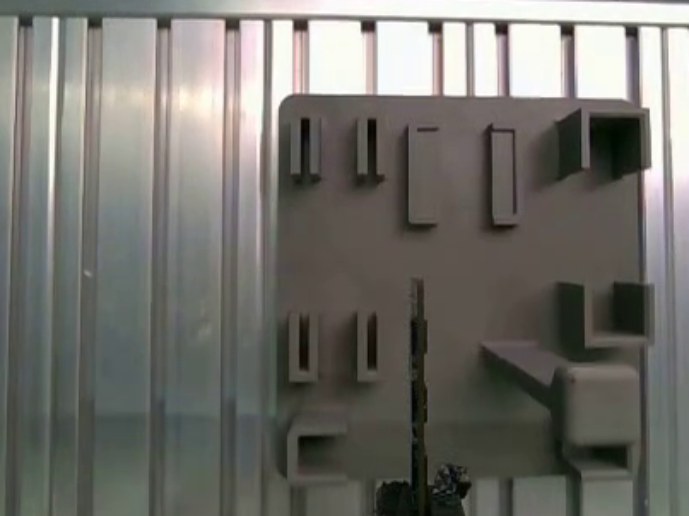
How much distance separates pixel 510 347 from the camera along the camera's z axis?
37.3 cm

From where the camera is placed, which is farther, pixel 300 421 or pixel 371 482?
pixel 371 482

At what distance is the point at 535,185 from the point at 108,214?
0.244 m

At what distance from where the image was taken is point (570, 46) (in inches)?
15.52

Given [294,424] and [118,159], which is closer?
[294,424]

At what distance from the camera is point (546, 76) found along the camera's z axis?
0.390 metres

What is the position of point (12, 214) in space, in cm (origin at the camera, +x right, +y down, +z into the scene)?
(-18.7, -2.5, 38.7)

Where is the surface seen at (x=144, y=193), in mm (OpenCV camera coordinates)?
(-113, -37, 388)

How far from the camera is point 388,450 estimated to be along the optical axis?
1.257ft

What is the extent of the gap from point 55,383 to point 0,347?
3.7cm

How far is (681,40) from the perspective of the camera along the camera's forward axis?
0.391 metres

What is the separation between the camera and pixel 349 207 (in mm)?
383

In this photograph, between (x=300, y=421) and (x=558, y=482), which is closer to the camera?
(x=300, y=421)

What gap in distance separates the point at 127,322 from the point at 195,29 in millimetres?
172

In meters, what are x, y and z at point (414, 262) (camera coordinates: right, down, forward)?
(0.040, 0.002, 0.383)

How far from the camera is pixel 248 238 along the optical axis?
38.8cm

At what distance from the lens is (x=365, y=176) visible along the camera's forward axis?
0.372m

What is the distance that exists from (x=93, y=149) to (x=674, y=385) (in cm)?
36.2

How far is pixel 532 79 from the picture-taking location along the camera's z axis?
1.280 feet

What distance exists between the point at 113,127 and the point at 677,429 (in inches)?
14.54

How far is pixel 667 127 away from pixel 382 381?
226 mm
